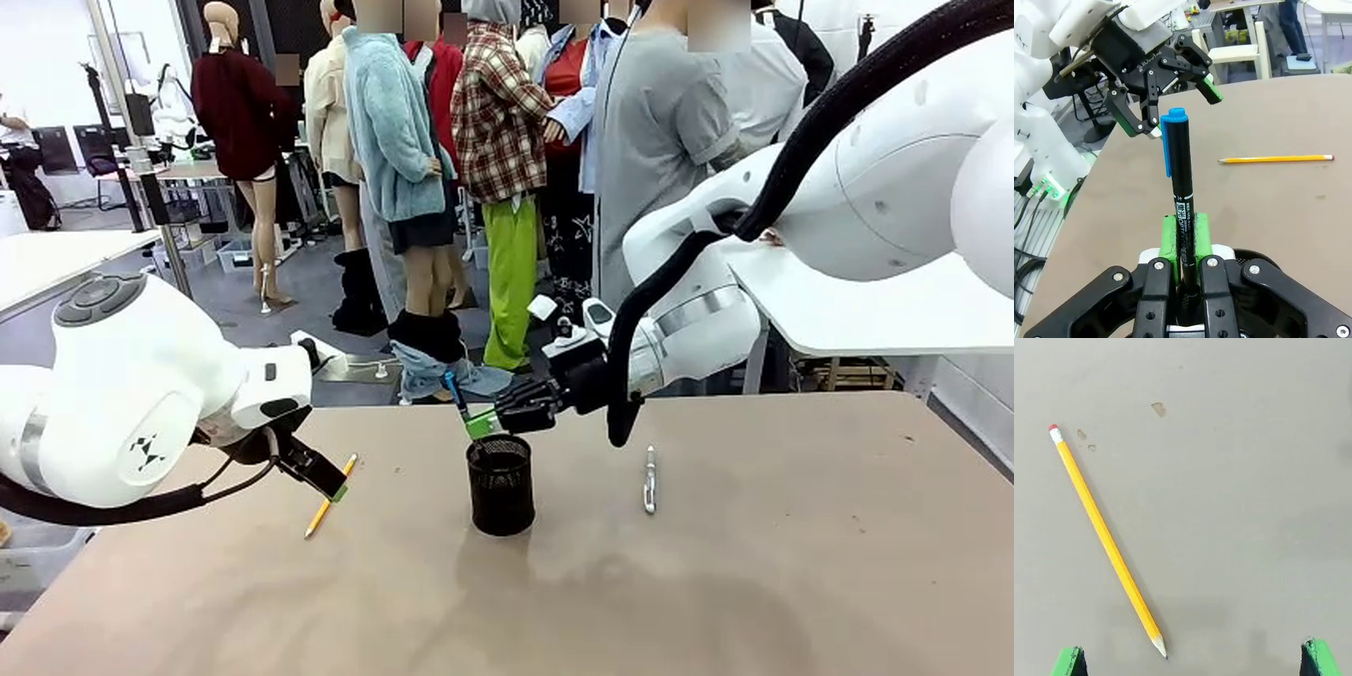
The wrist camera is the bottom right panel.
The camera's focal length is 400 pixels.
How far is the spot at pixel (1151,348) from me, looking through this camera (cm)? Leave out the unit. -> 28.6
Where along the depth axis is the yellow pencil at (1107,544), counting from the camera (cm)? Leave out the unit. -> 25.4
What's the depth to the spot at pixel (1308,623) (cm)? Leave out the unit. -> 23.1
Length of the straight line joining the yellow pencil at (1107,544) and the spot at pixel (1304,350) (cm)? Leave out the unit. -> 19.7
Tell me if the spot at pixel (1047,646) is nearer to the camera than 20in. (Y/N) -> Y.
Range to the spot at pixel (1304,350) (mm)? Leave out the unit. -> 269
